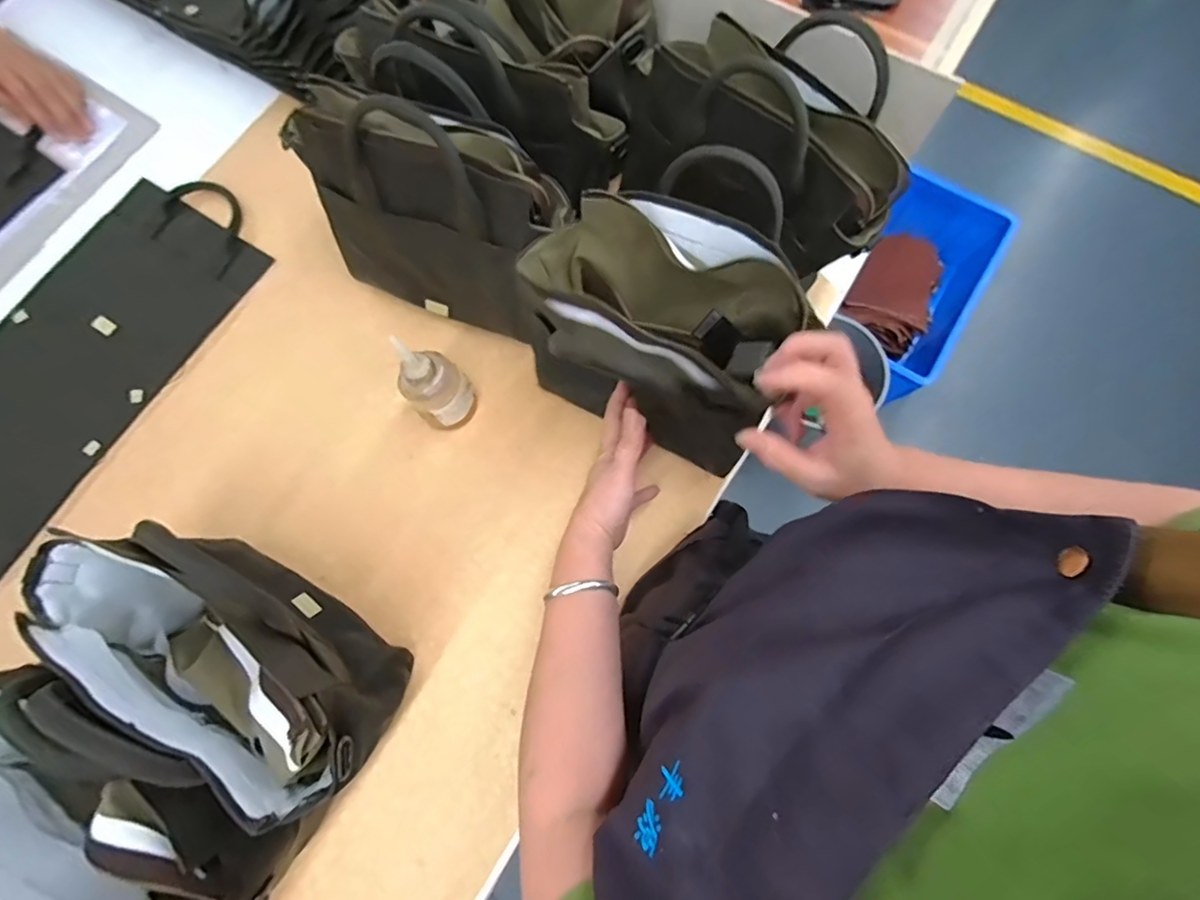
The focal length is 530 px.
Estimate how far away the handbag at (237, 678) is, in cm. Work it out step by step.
Edge pixels: (29, 563), (367, 759)
Real span ≈ 32.8 cm
Span in the image = √((367 - 29)² + (759 - 563)²) = 391 px
Distance = focal length · real span / span in the image = 530 · 32.8 / 391 = 44.5 cm
